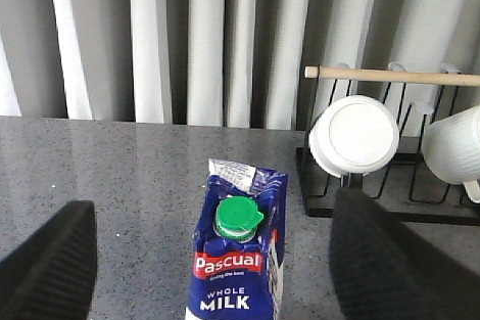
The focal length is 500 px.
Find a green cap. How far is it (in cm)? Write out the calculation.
Pixel: (238, 219)
Edge pixels: (234, 238), (244, 196)
Apparent size = √((244 - 234)² + (238 - 196)²) = 43 px
True size ≈ 3.1 cm
Distance = focal length × true size / apparent size = 500 × 3.1 / 43 = 36.0 cm
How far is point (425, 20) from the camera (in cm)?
69.4
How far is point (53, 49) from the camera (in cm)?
78.2
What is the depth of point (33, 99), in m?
0.80
